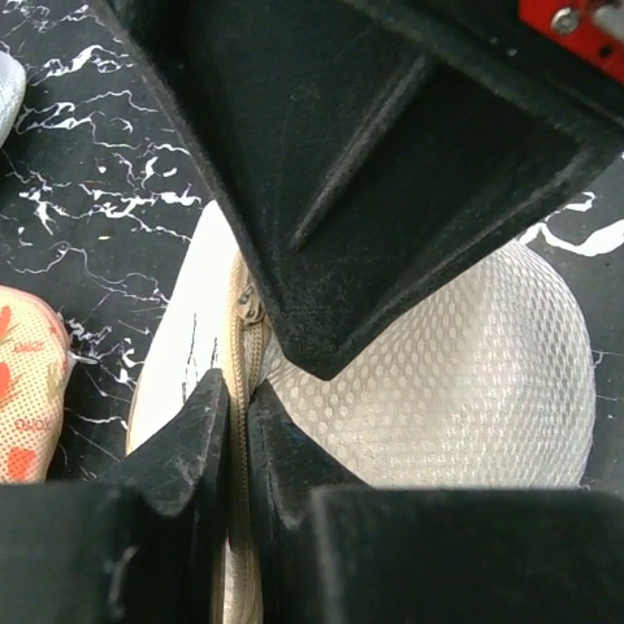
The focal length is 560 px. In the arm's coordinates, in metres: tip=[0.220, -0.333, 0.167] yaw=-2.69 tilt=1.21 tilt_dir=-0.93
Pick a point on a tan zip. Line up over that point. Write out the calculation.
Tan zip: at (247, 325)
Where the gripper would land: (383, 434)
Offset right in the image ≈ 0.010 m (measured in the arm's xy plane; from this camera angle, the point appears left of the landing spot)
Offset up in the image ≈ 0.012 m
Image right, in the arm's axes = (cos(yaw), sin(yaw)) = (cos(-2.69), sin(-2.69)) = (-0.900, -0.436)
Image up, in the arm's axes = (-sin(yaw), cos(yaw)) = (0.436, -0.900)
Move = offset right × image right + offset up × image up = 0.010 × (-0.900, -0.436) + 0.012 × (0.436, -0.900) = (-0.004, -0.015) m
Target = tip + move = (0.220, -0.333) + (-0.004, -0.015) = (0.216, -0.348) m
Distance to move = √((-0.004)² + (-0.015)²) = 0.016 m
Lined up already (within 0.02 m)? 0.016 < 0.02, so yes
